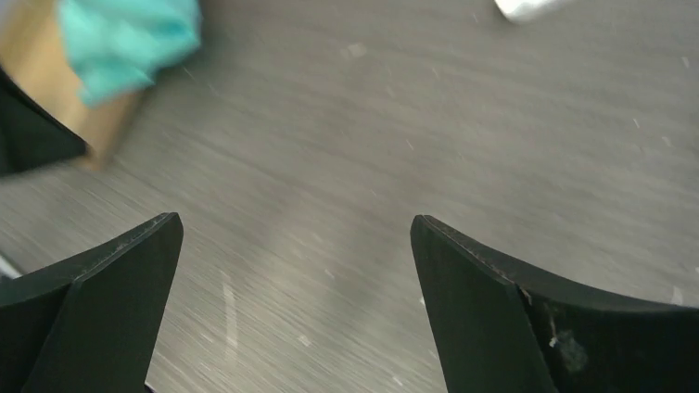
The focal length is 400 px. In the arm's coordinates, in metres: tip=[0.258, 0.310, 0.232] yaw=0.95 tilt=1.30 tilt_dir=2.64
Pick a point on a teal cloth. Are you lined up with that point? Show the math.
Teal cloth: at (130, 17)
Spot straight below the gripper: (393, 288)
Error right in the image ≈ -0.172 m
Error up in the image ≈ 0.211 m
Image right, in the arm's axes = (cos(yaw), sin(yaw)) = (cos(0.95), sin(0.95)) = (0.582, 0.813)
Image up, in the arm's axes = (-sin(yaw), cos(yaw)) = (-0.813, 0.582)
Move = error right × image right + error up × image up = -0.172 × (0.582, 0.813) + 0.211 × (-0.813, 0.582) = (-0.272, -0.017) m
New position = tip + move = (0.258, 0.310) + (-0.272, -0.017) = (-0.014, 0.293) m
Length of the move = √((-0.272)² + (-0.017)²) = 0.273 m
Lined up (within 0.02 m)? 0.273 ≥ 0.02, so no
